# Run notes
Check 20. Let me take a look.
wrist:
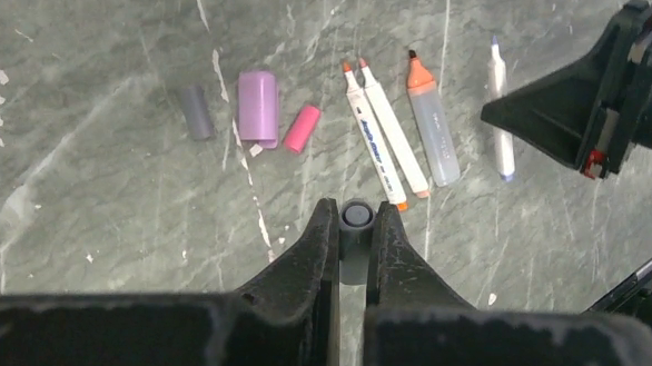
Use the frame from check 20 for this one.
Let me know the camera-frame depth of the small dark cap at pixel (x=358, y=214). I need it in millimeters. 132
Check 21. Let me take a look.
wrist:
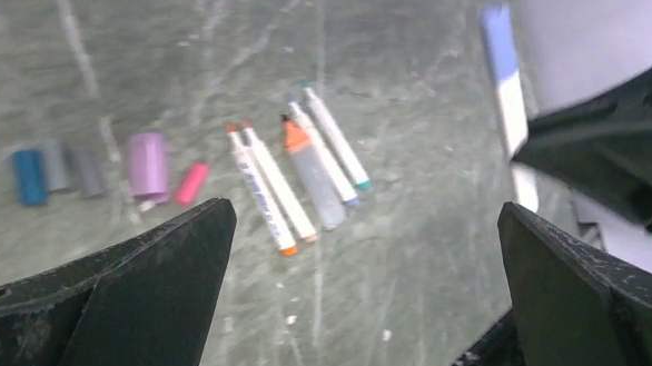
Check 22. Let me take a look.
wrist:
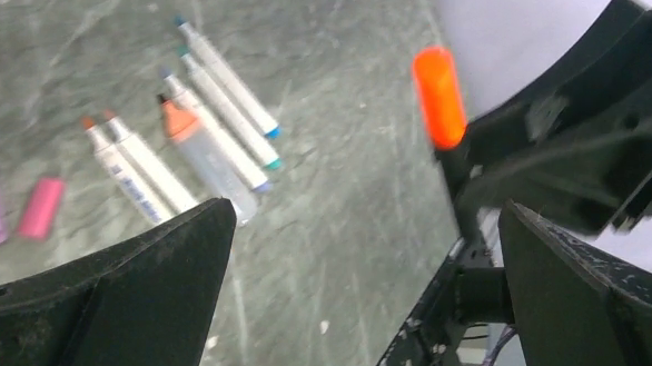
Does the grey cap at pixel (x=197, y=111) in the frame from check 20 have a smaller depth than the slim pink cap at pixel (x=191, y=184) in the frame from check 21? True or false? true
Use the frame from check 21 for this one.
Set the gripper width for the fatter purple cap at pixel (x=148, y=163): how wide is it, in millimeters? 24
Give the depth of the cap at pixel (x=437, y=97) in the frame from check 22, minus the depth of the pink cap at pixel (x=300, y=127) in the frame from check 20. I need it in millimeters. -117
